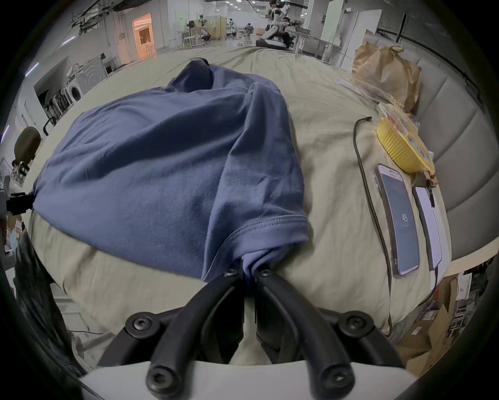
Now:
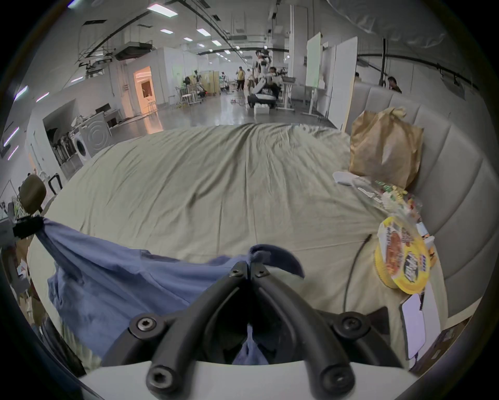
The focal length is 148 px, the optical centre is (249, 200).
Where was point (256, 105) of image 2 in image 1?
[265, 49]
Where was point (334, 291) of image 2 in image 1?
[340, 131]
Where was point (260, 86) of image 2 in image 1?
[270, 32]
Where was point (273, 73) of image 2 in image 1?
[286, 22]
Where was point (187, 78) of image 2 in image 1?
[191, 22]
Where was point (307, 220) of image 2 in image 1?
[309, 88]
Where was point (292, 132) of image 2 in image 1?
[299, 56]
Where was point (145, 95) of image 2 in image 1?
[143, 42]
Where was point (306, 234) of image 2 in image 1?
[307, 93]
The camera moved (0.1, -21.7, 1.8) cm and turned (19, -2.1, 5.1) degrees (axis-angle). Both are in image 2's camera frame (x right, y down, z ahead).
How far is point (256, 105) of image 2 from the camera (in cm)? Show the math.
Same point in image 1: (265, 49)
Lens distortion: too large to triangulate
Depth ≈ 289.8 cm
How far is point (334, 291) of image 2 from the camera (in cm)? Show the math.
Same point in image 1: (340, 131)
Lens distortion: too large to triangulate
Depth ≈ 20.1 cm
